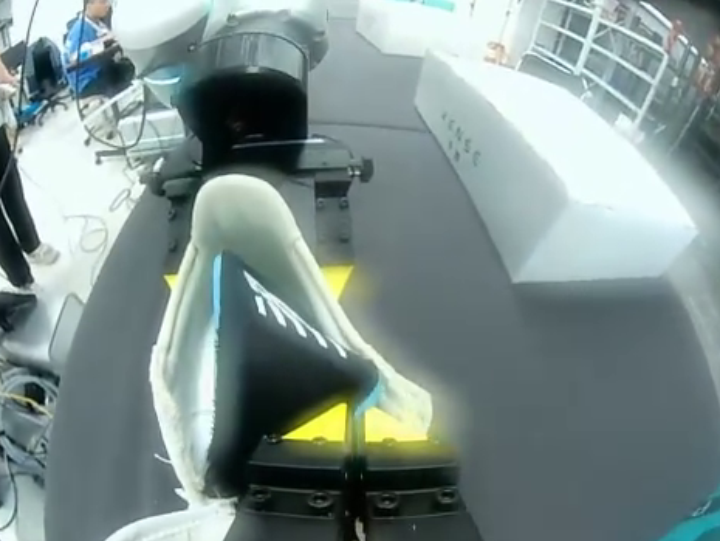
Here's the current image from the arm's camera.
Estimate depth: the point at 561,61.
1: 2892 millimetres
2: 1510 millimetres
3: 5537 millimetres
1
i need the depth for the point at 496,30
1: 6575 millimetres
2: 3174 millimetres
2
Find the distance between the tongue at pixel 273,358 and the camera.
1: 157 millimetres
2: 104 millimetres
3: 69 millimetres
2
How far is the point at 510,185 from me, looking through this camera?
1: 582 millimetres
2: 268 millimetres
2
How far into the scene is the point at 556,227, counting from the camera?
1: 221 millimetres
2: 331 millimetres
1
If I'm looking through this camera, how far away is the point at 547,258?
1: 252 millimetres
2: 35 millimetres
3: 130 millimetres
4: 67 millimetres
1
